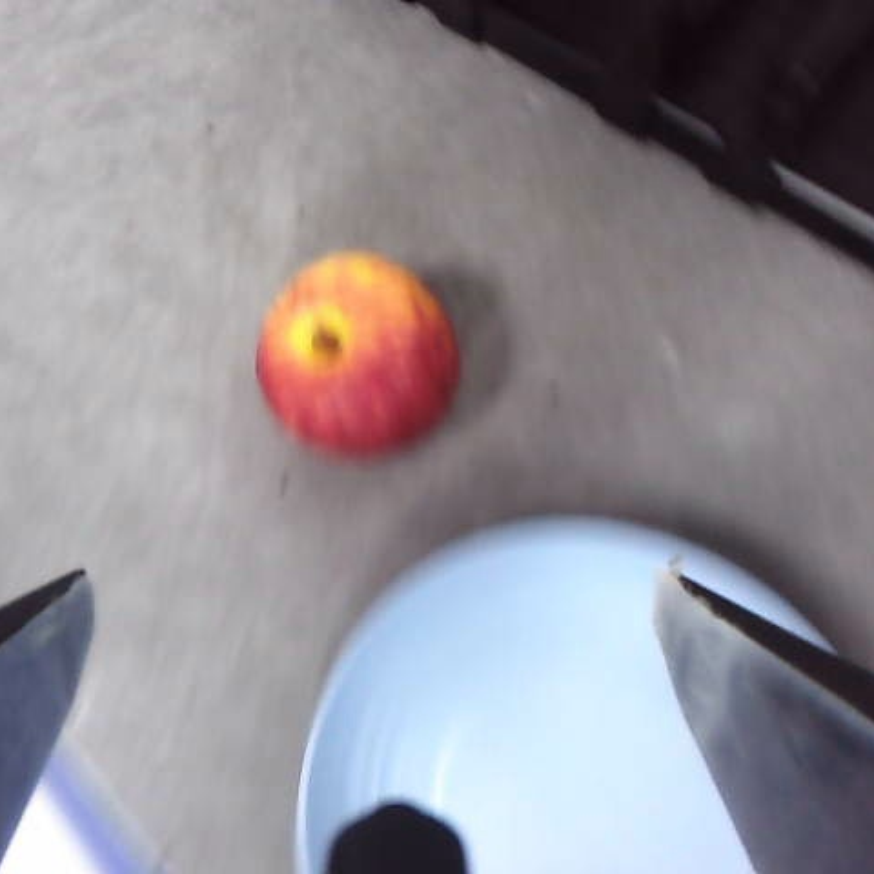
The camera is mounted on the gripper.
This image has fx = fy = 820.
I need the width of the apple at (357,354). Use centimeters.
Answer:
approx. 7.7 cm
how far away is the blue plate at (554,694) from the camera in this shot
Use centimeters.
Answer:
approx. 30.4 cm
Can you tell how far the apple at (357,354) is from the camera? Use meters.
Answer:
approx. 0.286 m
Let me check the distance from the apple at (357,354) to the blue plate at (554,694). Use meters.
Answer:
approx. 0.145 m
